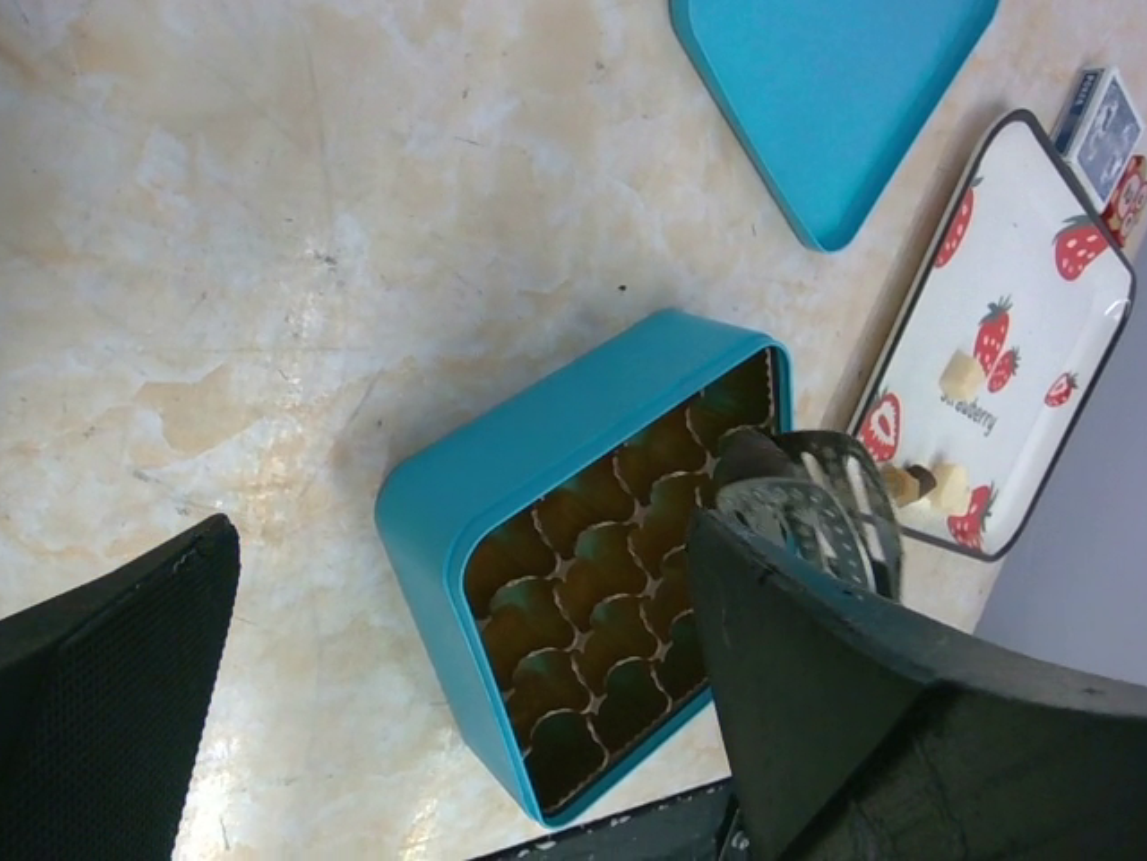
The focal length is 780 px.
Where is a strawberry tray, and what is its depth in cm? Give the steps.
Pixel: (1017, 305)
Edges: (910, 533), (1076, 180)
Apparent size = sqrt((1076 - 910)^2 + (533 - 180)^2) = 390 px
True size ≈ 26.9 cm
Depth = focal length * true size / apparent size = 780 * 26.9 / 390 = 53.8 cm
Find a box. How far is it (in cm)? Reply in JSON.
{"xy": [536, 510], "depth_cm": 30.1}
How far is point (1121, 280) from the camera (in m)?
0.63
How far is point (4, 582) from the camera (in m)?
0.24
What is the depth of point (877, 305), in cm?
46.8
